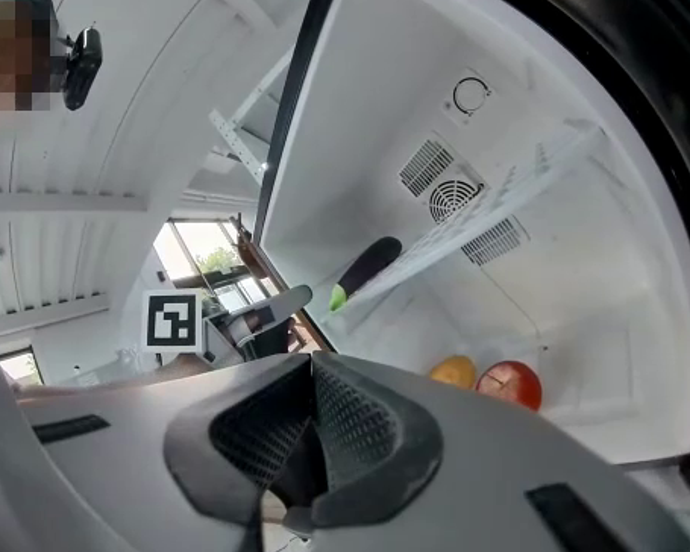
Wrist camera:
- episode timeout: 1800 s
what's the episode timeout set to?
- 1800 s
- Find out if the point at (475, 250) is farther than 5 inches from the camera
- yes
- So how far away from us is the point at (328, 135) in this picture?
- 8.0 inches
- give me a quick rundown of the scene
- A gripper is in front of an open white compartment that looks like a fridge interior, with vents on its back wall and some produce inside. Beyond it is a bright room with white walls and ceiling, windows, and part of another gripper next to a square marker.
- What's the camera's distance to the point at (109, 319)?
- 86.6 inches
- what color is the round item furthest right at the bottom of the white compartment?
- It's red.
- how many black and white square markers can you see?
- There is one black and white square marker.
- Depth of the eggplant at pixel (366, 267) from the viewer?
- 13.5 inches
